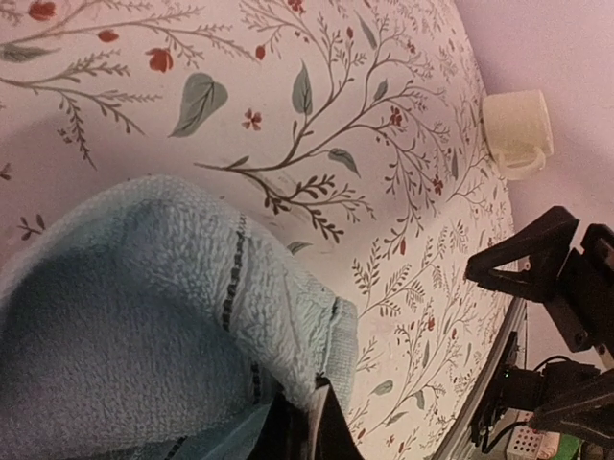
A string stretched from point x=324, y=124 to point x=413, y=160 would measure 95 mm.
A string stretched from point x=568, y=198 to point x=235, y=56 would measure 540 mm.
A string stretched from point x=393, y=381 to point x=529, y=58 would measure 491 mm.
